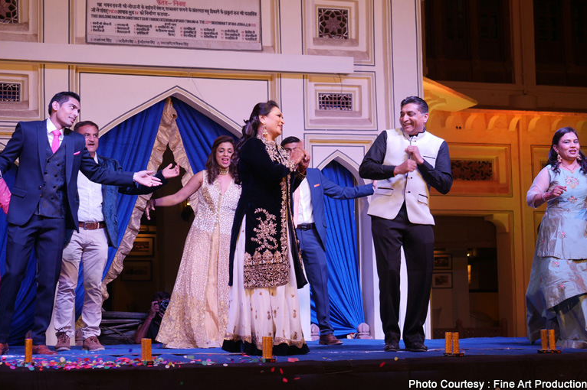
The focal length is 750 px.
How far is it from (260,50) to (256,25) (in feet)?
0.88

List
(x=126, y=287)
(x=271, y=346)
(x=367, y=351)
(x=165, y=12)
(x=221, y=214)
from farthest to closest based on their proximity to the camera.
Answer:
(x=126, y=287), (x=165, y=12), (x=221, y=214), (x=367, y=351), (x=271, y=346)

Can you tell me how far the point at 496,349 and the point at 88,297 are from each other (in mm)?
3059

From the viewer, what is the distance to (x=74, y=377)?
333cm

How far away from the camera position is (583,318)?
5077 mm

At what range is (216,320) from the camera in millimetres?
5853

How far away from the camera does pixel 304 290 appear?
23.6ft

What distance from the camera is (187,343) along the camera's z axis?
5782 mm

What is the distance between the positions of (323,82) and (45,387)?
5.06 metres

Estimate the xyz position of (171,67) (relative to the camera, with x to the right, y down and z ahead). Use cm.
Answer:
(-121, -126, 735)

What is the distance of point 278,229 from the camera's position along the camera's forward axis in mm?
4273

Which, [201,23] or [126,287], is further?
[126,287]

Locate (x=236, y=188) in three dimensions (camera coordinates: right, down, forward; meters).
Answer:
(-0.46, -0.05, 6.03)

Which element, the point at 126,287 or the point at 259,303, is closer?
the point at 259,303

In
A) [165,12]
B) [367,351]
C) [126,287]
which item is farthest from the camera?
[126,287]

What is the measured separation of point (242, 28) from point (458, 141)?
16.9 feet

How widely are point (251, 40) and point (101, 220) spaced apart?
2.75 metres

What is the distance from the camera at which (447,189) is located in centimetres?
453

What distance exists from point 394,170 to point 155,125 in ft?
12.1

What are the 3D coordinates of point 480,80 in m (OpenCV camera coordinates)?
(2.96, -1.81, 11.78)

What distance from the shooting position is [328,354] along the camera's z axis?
14.0 feet

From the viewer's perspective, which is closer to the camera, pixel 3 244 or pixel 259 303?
pixel 259 303

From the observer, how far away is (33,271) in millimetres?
6917
